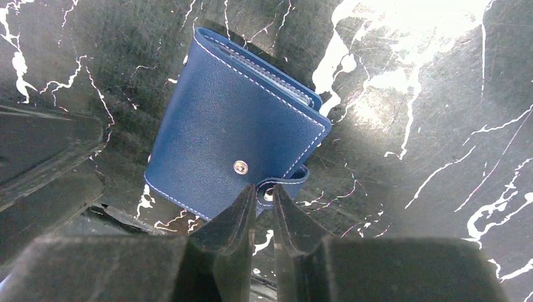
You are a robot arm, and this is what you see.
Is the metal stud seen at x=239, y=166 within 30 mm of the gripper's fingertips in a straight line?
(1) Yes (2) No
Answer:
(1)
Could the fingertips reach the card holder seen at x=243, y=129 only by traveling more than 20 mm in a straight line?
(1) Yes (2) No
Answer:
(1)
